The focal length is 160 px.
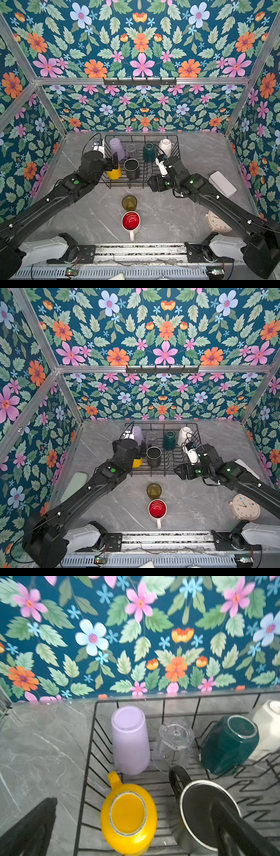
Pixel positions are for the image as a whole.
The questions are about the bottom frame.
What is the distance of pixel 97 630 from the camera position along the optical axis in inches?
16.38

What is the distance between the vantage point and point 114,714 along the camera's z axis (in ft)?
0.919

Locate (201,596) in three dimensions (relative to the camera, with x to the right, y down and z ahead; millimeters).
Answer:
(148, -270, 390)

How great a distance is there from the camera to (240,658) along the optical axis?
514 mm

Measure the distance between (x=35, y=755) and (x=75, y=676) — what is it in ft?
0.812

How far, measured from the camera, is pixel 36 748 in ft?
1.338

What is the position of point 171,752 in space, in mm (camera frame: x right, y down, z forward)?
(59, 65, 297)

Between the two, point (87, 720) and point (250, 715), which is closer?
point (250, 715)

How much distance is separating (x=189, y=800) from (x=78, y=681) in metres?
0.457

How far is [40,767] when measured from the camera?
0.374 metres

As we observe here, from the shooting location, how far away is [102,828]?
7.97 inches

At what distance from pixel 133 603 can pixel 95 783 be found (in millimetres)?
412

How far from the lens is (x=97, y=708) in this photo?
505 millimetres

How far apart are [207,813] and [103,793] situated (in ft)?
0.717

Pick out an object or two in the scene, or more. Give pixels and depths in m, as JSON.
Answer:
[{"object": "black mug", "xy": [197, 806], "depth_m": 0.217}, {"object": "yellow mug", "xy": [128, 818], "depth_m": 0.204}]

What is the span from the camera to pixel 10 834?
0.210 feet

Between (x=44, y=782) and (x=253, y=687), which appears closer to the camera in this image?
(x=44, y=782)
